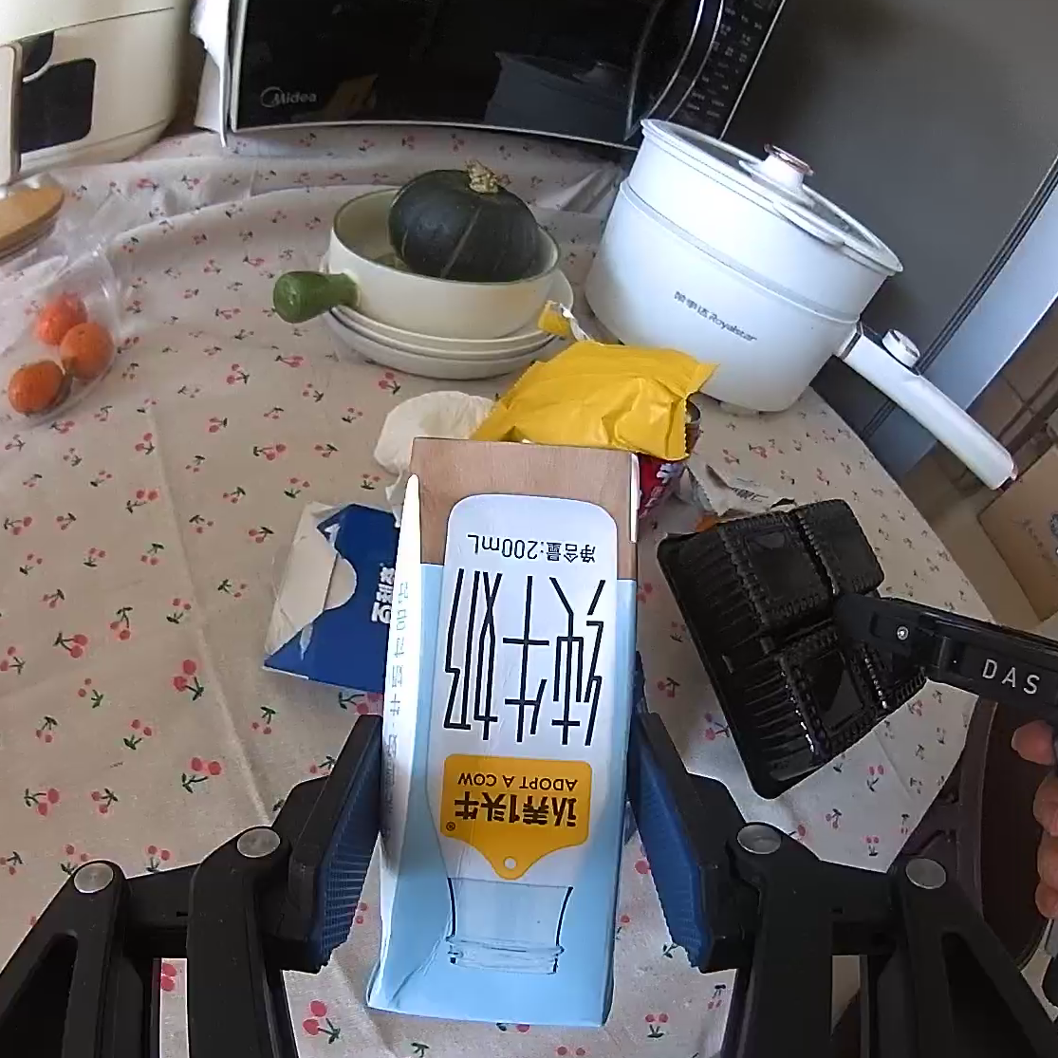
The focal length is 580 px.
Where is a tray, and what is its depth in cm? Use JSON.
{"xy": [775, 624], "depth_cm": 20.0}
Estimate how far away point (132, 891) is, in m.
0.063
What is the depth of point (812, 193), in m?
0.401
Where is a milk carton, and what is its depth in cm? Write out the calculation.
Position in the image: (519, 699)
Opposite edges: (386, 726), (629, 741)
Size in pixels = sqrt((629 - 386)^2 + (741 - 726)^2) = 243 px
Real size ≈ 4.4 cm
Distance = focal length * real size / size in pixels = 580 * 4.4 / 243 = 10.5 cm
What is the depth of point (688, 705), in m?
0.268
